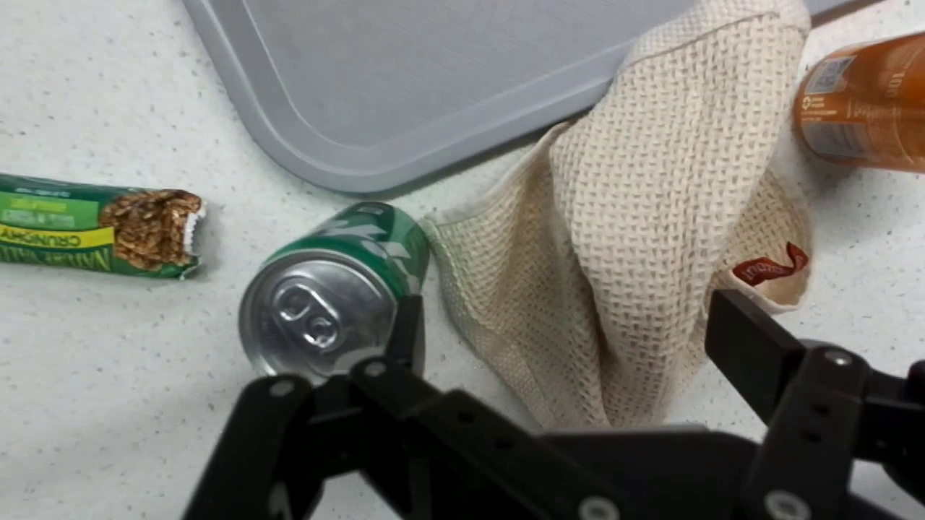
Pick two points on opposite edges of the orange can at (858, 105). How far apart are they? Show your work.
Actual size ~ 5.3 cm
Edges: (858, 45), (858, 167)
Apparent size = 167 - 45 = 122 px
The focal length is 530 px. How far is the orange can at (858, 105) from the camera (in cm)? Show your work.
Distance = focal length * actual size / apparent size = 530 * 5.3 / 122 = 23.0 cm
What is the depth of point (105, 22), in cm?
24.7
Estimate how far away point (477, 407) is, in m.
0.092
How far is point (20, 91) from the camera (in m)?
0.253
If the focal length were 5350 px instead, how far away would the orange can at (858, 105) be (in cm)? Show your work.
Distance = focal length * actual size / apparent size = 5350 * 5.3 / 122 = 232.4 cm
